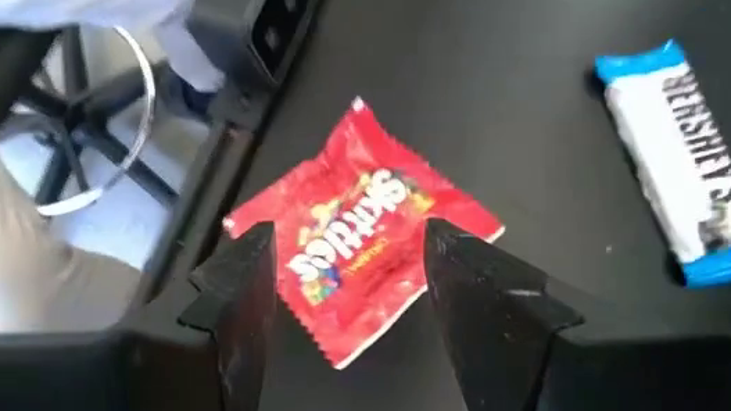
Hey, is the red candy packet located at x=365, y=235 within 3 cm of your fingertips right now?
no
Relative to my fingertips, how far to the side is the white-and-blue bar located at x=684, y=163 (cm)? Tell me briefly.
Looks like 13.4 cm right.
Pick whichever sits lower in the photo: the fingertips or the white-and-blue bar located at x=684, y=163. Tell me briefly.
In the photo, the fingertips appear lower than the white-and-blue bar located at x=684, y=163.
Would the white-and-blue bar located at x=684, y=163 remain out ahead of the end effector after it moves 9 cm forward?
no
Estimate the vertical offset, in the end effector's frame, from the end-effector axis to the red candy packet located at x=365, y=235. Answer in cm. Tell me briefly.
Move 2.9 cm down.
